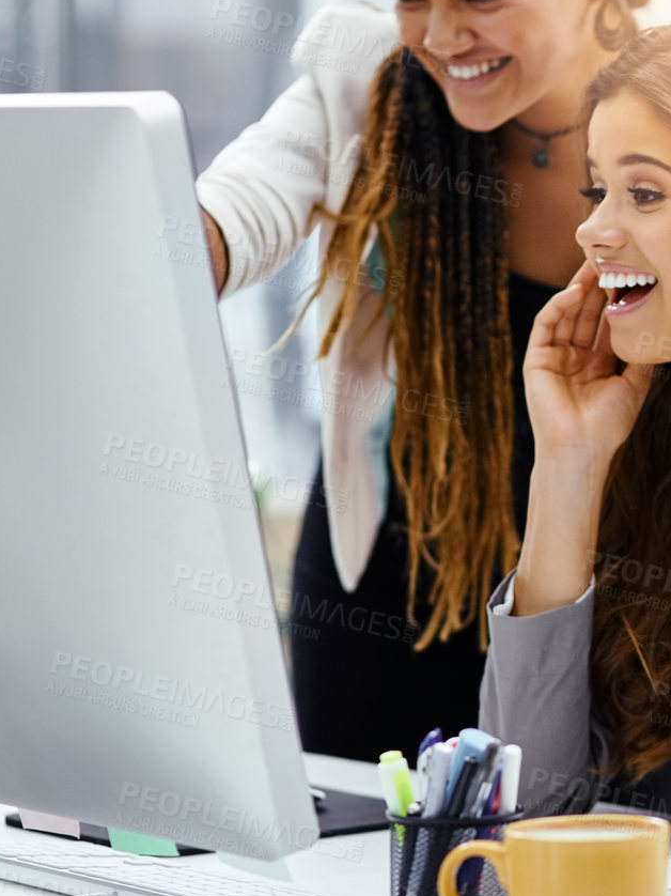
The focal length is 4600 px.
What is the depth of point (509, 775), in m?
2.589
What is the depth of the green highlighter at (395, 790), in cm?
258.4
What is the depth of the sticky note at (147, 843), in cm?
281.0
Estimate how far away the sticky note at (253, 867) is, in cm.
278.4
